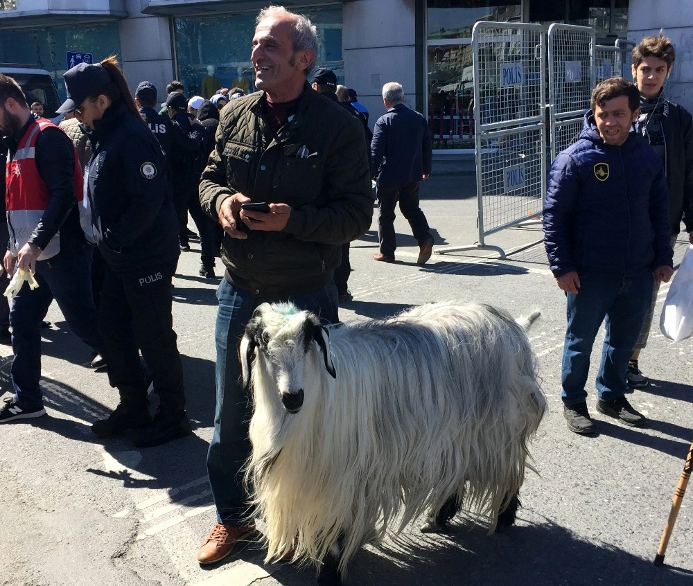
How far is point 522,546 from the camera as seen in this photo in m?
3.30

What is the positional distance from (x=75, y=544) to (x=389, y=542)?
1.51m

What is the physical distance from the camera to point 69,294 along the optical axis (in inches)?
191

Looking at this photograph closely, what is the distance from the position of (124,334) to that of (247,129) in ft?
6.35

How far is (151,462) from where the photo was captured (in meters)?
4.22

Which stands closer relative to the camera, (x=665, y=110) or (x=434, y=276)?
(x=665, y=110)

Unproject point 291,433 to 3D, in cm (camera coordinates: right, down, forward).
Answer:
(-21, 54, 271)

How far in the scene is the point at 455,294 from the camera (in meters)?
7.33

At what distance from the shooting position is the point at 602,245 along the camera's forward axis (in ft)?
13.5

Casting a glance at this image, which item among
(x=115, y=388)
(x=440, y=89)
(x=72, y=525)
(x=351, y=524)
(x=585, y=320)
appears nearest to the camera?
(x=351, y=524)

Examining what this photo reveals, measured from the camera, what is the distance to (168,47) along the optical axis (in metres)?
20.1

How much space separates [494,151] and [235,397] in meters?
6.67

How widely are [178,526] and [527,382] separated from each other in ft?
6.07

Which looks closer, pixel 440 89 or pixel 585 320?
pixel 585 320

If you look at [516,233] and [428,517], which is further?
[516,233]

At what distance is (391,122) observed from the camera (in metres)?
8.38

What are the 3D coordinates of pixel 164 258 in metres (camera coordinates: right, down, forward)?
(-1.09, -0.21, 4.27)

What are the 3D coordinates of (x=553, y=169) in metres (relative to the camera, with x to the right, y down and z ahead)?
(1.25, -0.74, 4.29)

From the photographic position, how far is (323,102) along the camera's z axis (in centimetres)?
301

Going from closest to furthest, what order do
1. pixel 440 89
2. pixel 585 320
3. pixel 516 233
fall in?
1. pixel 585 320
2. pixel 516 233
3. pixel 440 89

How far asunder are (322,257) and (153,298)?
60.3 inches

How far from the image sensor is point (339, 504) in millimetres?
2875

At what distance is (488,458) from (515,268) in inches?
209
